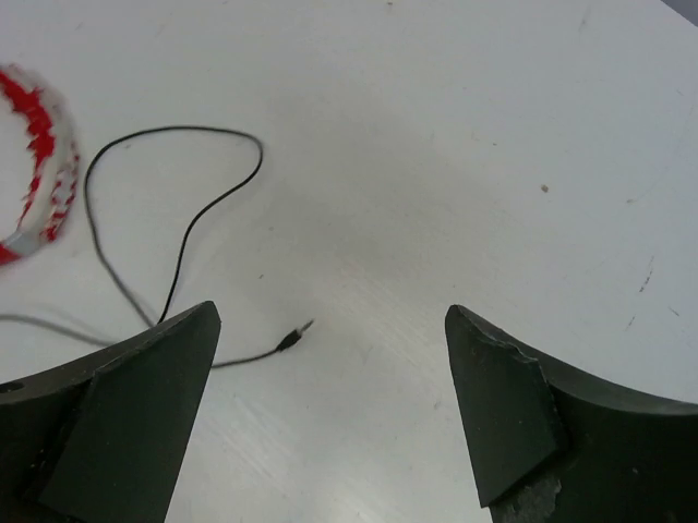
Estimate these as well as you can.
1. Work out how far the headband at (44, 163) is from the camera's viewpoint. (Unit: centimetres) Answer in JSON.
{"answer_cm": 33}
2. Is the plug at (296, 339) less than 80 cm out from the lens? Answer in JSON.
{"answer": true}
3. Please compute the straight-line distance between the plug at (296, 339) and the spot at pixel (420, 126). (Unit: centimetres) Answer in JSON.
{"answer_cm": 20}
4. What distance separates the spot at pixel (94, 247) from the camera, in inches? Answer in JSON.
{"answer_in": 13}
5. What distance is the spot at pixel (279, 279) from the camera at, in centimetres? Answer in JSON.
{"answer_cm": 33}
